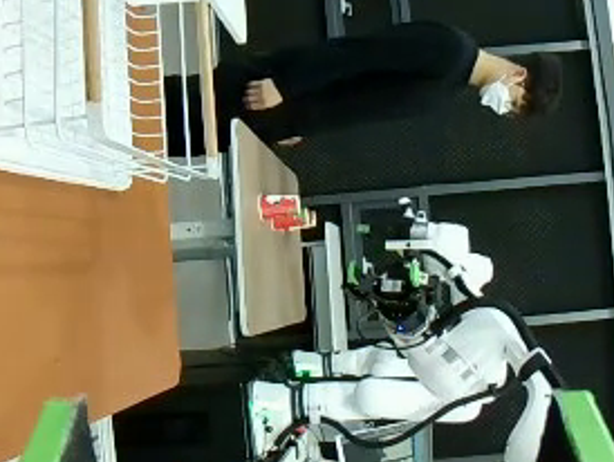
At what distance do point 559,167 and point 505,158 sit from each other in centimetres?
35.1

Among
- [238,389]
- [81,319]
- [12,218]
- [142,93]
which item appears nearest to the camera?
[12,218]

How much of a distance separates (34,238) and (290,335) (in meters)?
2.266

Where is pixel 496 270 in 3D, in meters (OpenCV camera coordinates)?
(1.196, 0.254, 5.054)

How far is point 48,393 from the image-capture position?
80.1 centimetres

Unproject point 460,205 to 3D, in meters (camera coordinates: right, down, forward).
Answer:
(0.973, -0.160, 5.097)

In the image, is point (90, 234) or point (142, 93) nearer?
point (90, 234)

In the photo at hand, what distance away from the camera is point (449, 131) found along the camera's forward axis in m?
5.112

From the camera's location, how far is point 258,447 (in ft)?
7.080

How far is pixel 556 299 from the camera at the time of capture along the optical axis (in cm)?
498.7

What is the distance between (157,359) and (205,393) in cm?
103.7

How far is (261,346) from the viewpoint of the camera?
8.318 feet

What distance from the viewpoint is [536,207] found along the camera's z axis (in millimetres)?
5015

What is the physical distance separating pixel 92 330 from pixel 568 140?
4531 millimetres

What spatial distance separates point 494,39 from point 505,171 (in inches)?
36.06

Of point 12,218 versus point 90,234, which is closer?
point 12,218

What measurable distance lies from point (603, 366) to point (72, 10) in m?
4.668

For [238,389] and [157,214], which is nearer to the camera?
[157,214]

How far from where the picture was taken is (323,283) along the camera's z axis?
3.443 meters

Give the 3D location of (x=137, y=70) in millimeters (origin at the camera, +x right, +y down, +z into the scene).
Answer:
(-251, -236, 1171)

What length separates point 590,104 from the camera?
4.965m

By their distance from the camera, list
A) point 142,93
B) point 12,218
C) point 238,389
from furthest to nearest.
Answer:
point 238,389 → point 142,93 → point 12,218

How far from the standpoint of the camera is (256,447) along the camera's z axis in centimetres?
214.5
